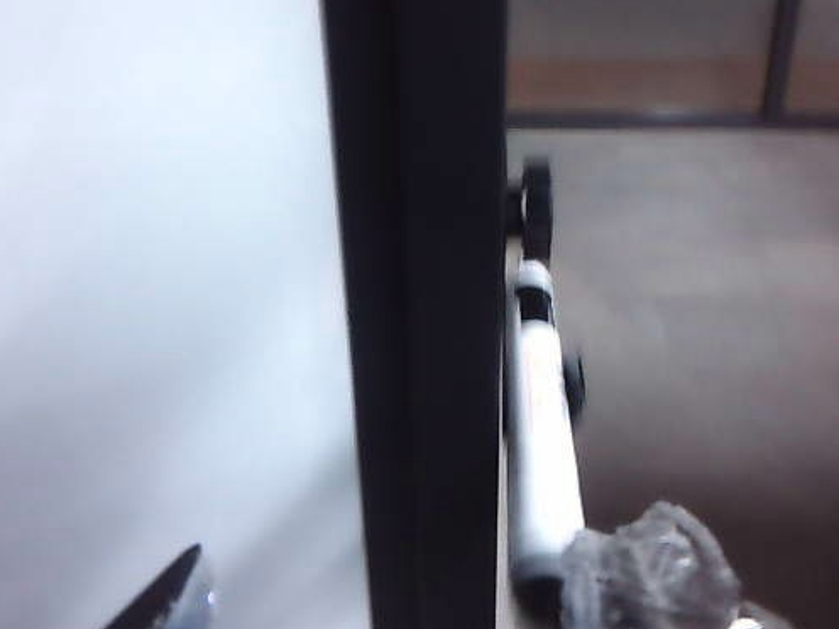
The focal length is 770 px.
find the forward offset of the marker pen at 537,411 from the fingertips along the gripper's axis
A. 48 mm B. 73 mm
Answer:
B
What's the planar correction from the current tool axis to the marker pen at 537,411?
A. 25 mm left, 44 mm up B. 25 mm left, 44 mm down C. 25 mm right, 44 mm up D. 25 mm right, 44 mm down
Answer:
D
